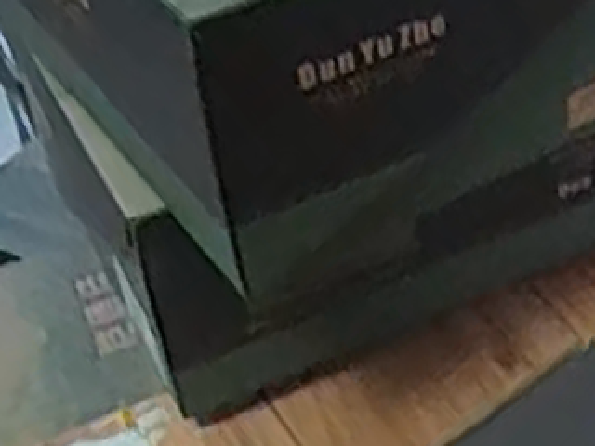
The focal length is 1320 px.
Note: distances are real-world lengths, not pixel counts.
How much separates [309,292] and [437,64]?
6.71 inches

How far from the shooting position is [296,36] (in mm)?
476

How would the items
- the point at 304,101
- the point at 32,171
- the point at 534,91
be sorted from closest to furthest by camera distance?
the point at 304,101, the point at 534,91, the point at 32,171

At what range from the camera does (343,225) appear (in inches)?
21.18

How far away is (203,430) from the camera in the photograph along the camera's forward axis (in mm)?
699

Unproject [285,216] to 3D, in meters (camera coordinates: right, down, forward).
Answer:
(-0.005, -0.003, 0.516)

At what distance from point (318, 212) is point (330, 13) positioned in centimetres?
8.4

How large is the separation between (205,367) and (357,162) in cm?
18.8

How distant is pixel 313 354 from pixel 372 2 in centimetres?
24.2

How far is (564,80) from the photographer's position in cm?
55.9

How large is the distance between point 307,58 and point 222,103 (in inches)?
1.39

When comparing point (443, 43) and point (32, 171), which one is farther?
point (32, 171)

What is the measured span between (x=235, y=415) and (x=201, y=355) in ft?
0.157

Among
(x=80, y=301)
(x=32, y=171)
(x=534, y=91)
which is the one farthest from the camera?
(x=32, y=171)

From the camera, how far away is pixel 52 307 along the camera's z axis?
1116 millimetres

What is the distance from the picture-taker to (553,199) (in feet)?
2.263

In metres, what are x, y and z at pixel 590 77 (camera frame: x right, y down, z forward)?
(0.129, -0.064, 0.571)

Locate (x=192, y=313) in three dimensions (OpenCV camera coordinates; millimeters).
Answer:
(-50, 43, 642)

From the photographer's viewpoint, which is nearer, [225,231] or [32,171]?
[225,231]

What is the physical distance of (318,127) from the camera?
504mm

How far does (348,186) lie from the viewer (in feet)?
1.728

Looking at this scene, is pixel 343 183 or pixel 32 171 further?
pixel 32 171

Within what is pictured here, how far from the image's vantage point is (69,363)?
1088 millimetres
